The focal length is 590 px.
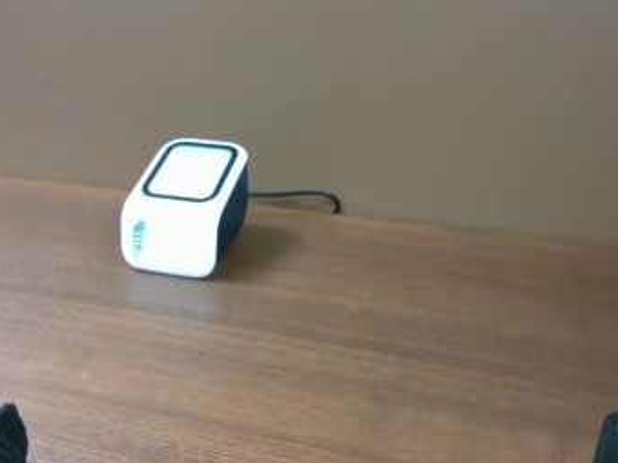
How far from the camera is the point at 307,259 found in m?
0.547

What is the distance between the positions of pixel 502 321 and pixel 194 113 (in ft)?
1.245

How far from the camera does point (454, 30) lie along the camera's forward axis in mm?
541

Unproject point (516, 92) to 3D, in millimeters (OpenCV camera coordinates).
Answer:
(195, -131, 551)

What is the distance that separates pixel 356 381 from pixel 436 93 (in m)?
0.305

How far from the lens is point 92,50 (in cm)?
63.1

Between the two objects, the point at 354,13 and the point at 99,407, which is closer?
the point at 99,407

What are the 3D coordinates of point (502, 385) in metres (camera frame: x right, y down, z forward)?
(0.128, 0.102, 0.393)

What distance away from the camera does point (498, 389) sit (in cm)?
38.9

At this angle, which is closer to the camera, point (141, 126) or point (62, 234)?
point (62, 234)

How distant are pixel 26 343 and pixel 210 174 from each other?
0.203 m

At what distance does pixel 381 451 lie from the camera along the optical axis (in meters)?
0.340

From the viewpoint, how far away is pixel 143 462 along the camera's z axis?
0.329m

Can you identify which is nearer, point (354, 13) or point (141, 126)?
point (354, 13)

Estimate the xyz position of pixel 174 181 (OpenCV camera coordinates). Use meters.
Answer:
(-0.119, -0.044, 0.523)

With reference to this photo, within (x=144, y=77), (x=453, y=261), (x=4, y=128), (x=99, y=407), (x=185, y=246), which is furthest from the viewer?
(x=4, y=128)

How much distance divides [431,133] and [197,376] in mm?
335

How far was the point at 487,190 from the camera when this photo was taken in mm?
598

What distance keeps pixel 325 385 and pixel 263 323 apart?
8.5 centimetres

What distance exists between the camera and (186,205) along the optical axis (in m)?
0.498

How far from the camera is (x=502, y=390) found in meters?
0.387

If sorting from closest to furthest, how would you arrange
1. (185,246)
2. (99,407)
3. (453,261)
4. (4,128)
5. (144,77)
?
(99,407)
(185,246)
(453,261)
(144,77)
(4,128)

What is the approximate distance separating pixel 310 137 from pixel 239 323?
0.241 metres
